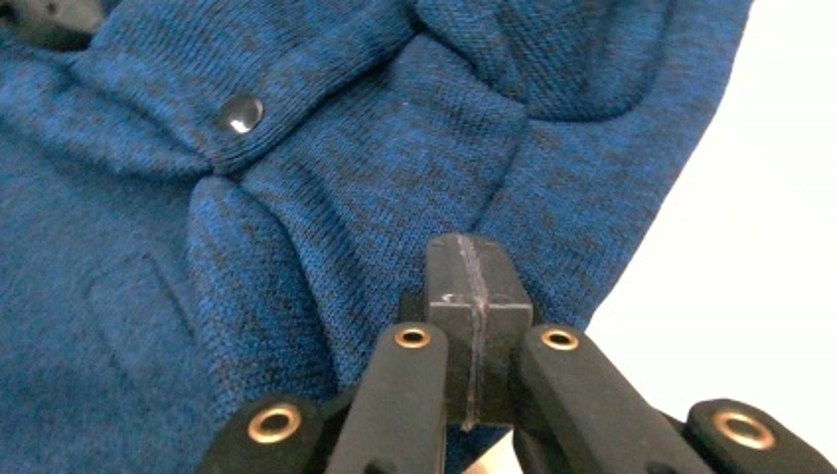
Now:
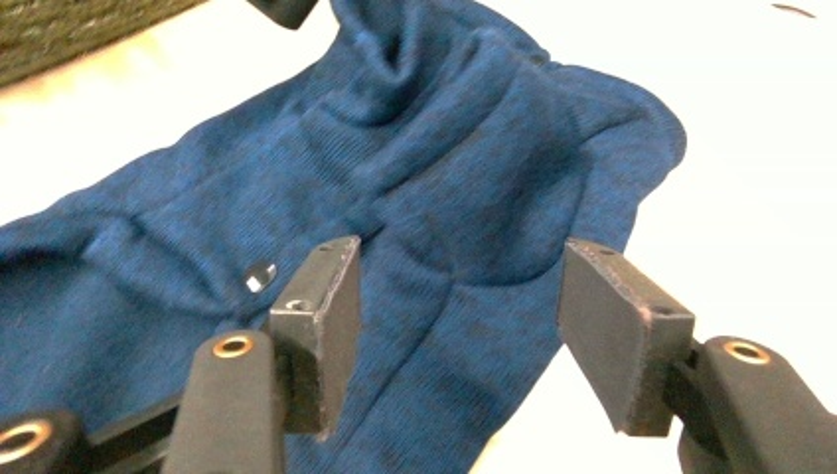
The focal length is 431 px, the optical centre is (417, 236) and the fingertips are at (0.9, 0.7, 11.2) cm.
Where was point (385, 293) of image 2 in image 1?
[444, 137]
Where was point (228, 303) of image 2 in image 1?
[201, 152]
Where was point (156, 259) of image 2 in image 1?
[93, 109]
